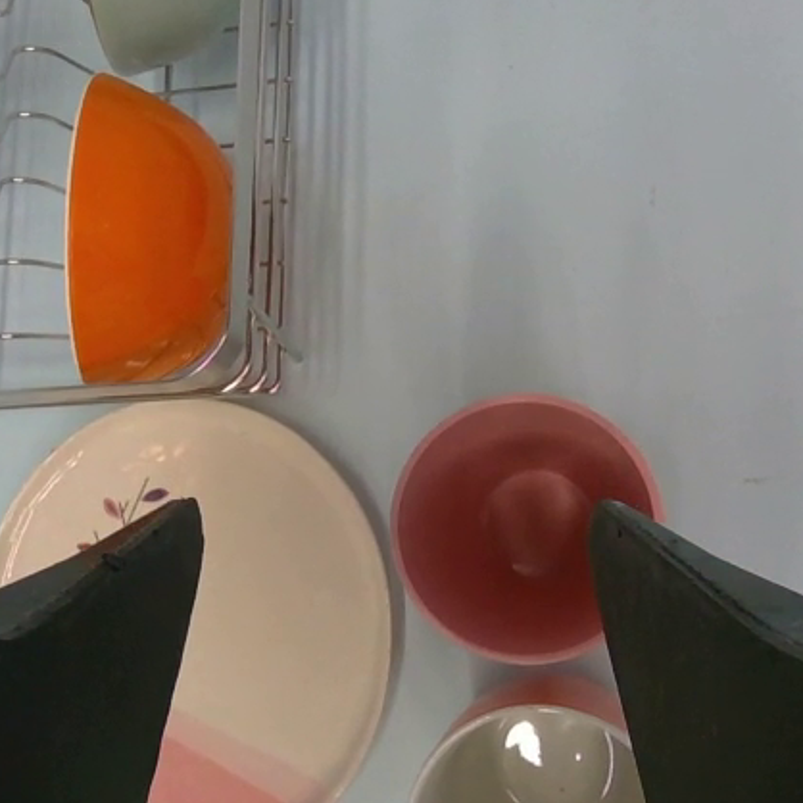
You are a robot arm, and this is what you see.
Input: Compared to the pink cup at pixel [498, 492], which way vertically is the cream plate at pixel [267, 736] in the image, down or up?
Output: Down.
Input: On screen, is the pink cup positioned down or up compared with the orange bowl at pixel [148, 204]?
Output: Down.
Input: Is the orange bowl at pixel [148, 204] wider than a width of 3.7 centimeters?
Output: Yes.
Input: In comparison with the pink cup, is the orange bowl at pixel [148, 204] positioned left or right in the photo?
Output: Left.
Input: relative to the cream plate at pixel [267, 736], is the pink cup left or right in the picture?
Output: Right.
